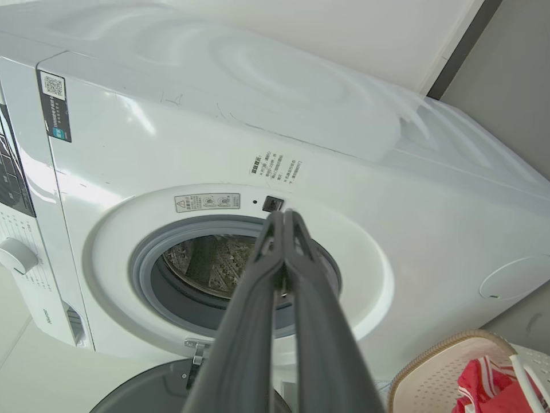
Operator: What's the depth to point (331,213)?
Robot: I'd say 0.339 m.
Operator: In this picture, how far from the camera is point (370,97)?
Robot: Roughly 0.520 m.
Operator: What's the depth to point (150,49)?
Robot: 0.347 m.
Operator: Is the separation between point (393,339) and the camera under 1.2 m? True or false?
Robot: True
Operator: Could you tell me how far apart point (393,339) and point (537,142) really are?
Robot: roughly 0.473 m
